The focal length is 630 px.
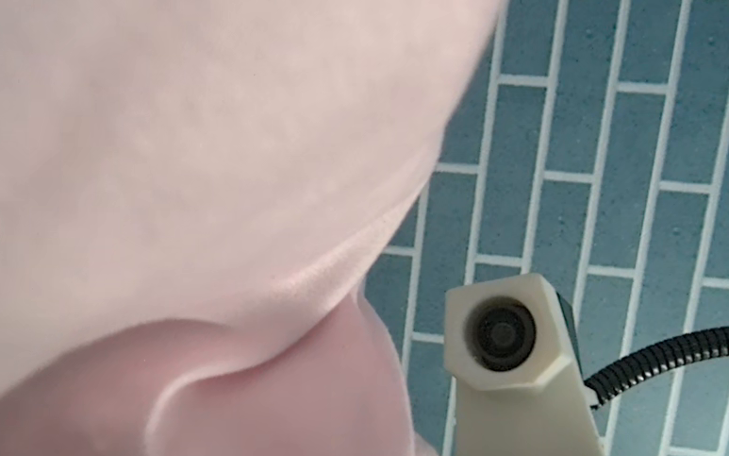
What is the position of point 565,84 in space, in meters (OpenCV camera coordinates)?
(0.141, -0.095, 0.477)

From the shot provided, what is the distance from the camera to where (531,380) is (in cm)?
18.6

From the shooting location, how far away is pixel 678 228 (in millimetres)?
490

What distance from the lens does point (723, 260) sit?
49.2cm

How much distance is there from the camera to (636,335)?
0.502 metres

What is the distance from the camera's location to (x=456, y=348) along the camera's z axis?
0.642 ft

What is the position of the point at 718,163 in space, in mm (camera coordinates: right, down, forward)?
(247, -42, 482)

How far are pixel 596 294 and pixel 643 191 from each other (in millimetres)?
78

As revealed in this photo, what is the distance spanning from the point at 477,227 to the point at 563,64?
124 mm

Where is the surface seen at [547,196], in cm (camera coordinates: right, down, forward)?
(13.2, -2.0, 48.9)

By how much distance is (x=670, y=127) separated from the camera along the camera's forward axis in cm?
47.9

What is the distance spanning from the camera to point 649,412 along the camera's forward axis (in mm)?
510

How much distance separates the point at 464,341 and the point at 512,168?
0.309 m

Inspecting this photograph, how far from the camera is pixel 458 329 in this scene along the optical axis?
19.7 cm

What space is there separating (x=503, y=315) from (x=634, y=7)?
350 mm

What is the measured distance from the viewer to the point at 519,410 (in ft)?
0.624
